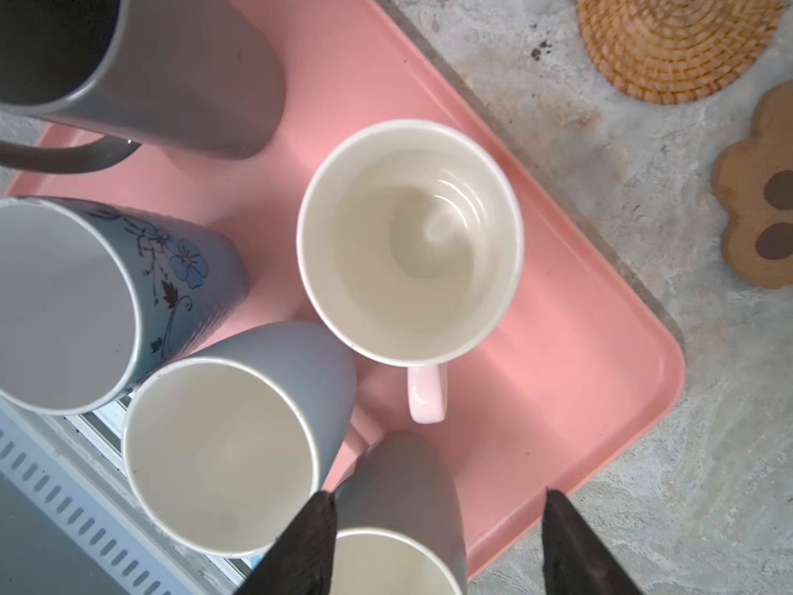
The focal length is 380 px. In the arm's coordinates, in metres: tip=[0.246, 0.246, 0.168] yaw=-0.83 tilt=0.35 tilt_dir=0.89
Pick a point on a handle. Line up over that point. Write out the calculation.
Handle: at (428, 377)
Spot straight below the gripper: (443, 398)
Error right in the picture ≈ -0.007 m
Error up in the picture ≈ 0.007 m
Picture right, in the arm's axes = (cos(yaw), sin(yaw)) = (cos(-0.83), sin(-0.83)) = (0.675, -0.738)
Picture up, in the arm's axes = (-sin(yaw), cos(yaw)) = (0.738, 0.675)
Move = error right × picture right + error up × picture up = -0.007 × (0.675, -0.738) + 0.007 × (0.738, 0.675) = (0.000, 0.010) m
New position = tip + move = (0.246, 0.246) + (0.000, 0.010) = (0.246, 0.256) m
Length of the move = √(0.000² + 0.010²) = 0.010 m
Lined up to begin with (within 0.02 m)? 0.010 < 0.02, so yes
